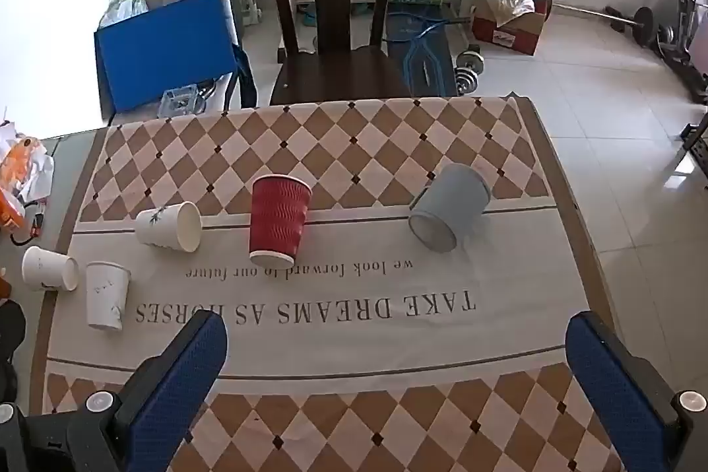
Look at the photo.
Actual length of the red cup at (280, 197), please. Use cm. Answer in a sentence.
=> The object referred to as the red cup at (280, 197) is roughly 12.4 cm long.
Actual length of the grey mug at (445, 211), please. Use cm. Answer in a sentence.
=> The object referred to as the grey mug at (445, 211) is roughly 12.2 cm long.
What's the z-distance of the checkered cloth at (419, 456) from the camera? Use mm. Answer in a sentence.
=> The estimated depth of the checkered cloth at (419, 456) from the camera is 411 mm.
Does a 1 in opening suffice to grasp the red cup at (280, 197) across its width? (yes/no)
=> no
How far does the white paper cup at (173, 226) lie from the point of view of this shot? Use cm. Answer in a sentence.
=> The distance from the camera to the white paper cup at (173, 226) is 49.3 cm.
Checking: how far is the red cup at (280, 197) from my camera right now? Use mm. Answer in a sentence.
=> Relative to the camera, the red cup at (280, 197) sits at a depth of 524 mm.
